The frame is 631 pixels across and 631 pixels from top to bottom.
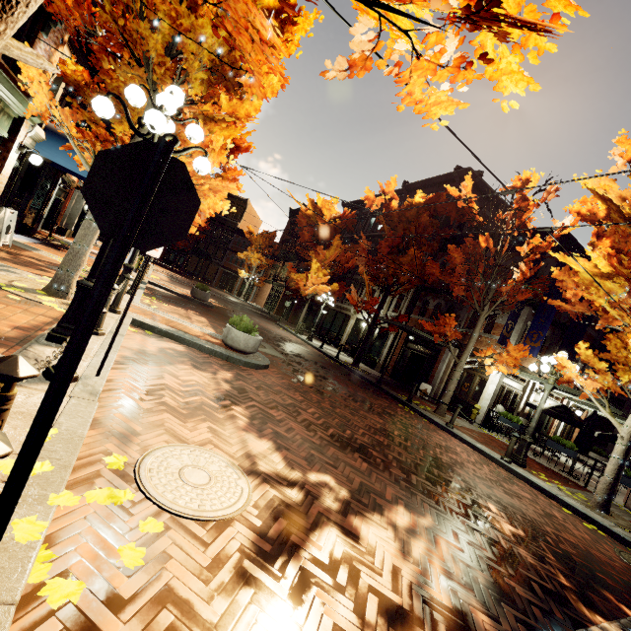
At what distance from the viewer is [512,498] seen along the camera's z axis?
640 centimetres

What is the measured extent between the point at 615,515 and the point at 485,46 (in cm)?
1155

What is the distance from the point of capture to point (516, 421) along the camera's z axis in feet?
42.7

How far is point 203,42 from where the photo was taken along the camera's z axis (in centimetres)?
562

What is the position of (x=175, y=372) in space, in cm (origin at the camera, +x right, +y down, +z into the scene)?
(-233, 95, 526)

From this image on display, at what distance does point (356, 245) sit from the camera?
89.4ft

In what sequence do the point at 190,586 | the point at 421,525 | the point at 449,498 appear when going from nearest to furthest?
the point at 190,586 < the point at 421,525 < the point at 449,498

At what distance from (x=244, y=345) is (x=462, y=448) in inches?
274

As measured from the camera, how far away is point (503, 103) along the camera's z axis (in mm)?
2605

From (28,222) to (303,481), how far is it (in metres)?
16.0

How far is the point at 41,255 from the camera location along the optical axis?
32.6ft

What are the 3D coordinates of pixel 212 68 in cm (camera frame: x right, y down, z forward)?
(-195, -468, 598)

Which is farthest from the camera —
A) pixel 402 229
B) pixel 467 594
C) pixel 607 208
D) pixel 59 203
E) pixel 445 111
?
pixel 59 203

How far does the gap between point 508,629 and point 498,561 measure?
1191 millimetres

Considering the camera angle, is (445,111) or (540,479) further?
(540,479)

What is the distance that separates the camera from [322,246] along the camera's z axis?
23.0 meters

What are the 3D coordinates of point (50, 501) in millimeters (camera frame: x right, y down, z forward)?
(-1545, 1085, 1842)

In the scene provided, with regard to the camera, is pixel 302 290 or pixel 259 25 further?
pixel 302 290

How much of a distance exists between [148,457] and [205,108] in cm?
671

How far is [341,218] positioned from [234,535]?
80.9 ft

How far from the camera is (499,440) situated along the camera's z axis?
13.5m

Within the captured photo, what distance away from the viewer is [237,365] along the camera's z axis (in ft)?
24.4
